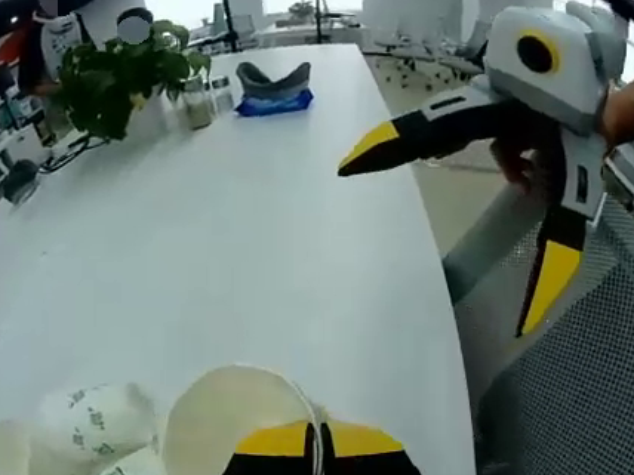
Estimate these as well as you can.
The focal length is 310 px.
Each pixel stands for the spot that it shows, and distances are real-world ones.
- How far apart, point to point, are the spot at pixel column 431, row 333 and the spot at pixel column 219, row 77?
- approximately 73.2 centimeters
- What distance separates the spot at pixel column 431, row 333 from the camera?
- approximately 26.3 centimeters
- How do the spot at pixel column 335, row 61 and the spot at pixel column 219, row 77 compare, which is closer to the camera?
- the spot at pixel column 219, row 77
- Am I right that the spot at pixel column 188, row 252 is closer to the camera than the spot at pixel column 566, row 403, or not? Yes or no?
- no
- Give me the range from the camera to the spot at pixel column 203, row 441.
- approximately 10.6 centimeters
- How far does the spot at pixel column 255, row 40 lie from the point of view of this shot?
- approximately 308.1 centimeters
